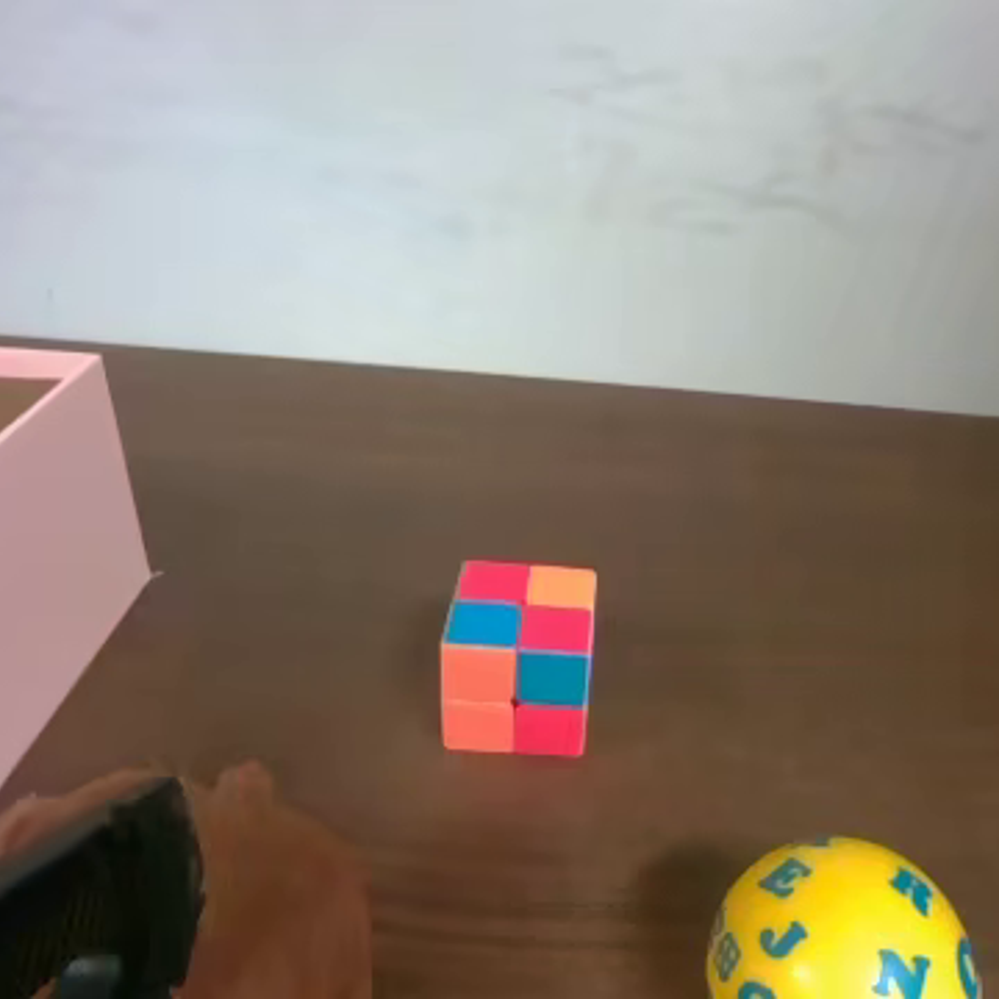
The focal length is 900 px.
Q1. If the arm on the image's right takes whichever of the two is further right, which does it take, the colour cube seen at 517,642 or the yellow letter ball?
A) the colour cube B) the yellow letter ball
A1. B) the yellow letter ball

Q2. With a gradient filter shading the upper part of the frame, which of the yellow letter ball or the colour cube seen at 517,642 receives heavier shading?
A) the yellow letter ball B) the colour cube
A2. B) the colour cube

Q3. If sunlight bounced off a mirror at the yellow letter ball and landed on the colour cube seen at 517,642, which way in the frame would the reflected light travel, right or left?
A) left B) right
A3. A) left

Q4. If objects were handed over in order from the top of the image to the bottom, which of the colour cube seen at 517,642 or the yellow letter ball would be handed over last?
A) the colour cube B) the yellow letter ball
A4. B) the yellow letter ball

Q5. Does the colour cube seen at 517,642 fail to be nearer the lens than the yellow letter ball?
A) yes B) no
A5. A) yes

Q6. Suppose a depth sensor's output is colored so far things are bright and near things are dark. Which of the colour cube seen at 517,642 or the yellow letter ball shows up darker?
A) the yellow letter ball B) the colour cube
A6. A) the yellow letter ball

